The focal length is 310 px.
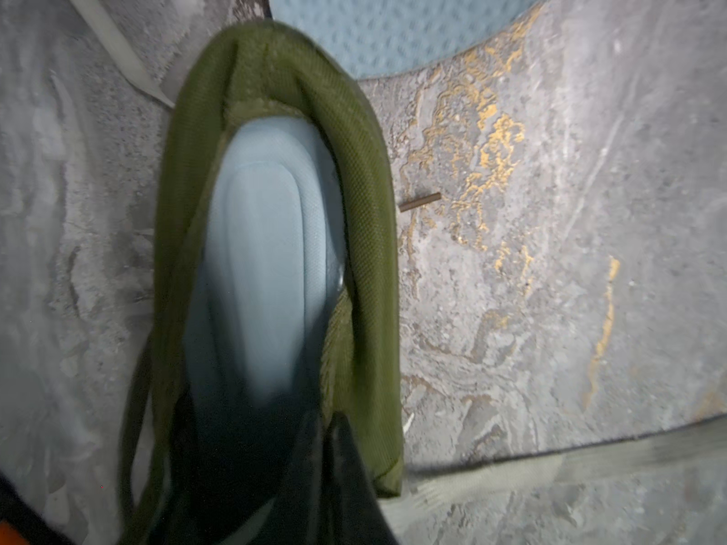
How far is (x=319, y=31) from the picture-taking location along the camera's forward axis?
11.6cm

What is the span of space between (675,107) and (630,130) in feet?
0.049

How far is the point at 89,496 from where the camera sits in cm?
19.0

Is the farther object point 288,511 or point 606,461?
point 606,461

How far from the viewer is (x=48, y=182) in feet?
0.447

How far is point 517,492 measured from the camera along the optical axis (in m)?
0.171

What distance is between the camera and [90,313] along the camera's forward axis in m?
0.154

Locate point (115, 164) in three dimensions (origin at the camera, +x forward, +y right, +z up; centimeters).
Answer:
(13.3, -12.0, 4.9)

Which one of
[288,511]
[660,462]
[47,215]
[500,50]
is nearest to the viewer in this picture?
[288,511]

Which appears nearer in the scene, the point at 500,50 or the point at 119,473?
the point at 500,50

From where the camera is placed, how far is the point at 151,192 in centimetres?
13.5

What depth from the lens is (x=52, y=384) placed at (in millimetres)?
169

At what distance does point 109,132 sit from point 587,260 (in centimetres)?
22.0

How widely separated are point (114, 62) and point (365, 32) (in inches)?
4.42

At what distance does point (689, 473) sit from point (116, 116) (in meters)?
0.308

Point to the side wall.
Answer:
(366, 236)

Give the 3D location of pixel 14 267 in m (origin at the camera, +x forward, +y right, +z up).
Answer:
(0.149, -0.195, 0.002)

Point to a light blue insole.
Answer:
[268,260]

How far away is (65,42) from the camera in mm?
119
